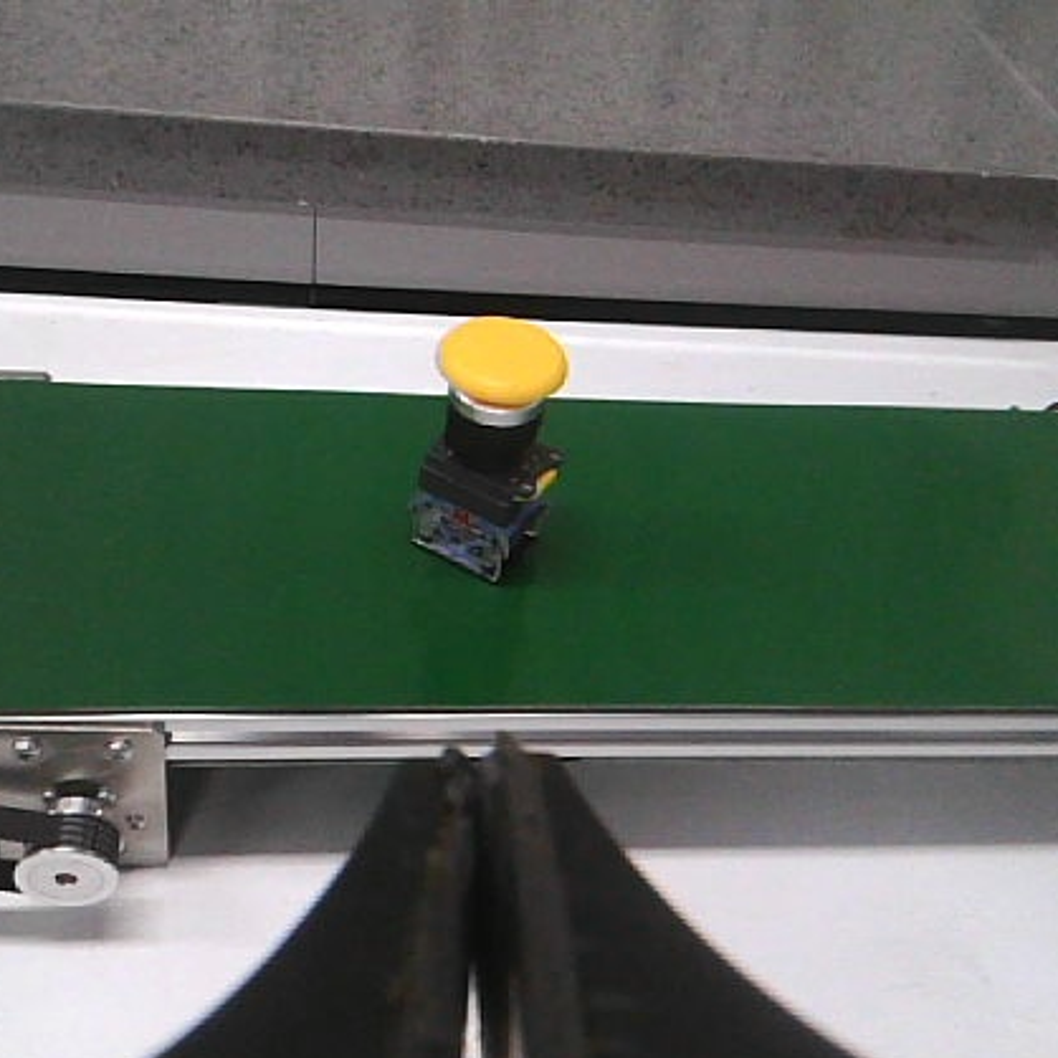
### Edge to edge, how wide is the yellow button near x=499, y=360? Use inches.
1.4 inches

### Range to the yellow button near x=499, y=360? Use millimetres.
349 millimetres

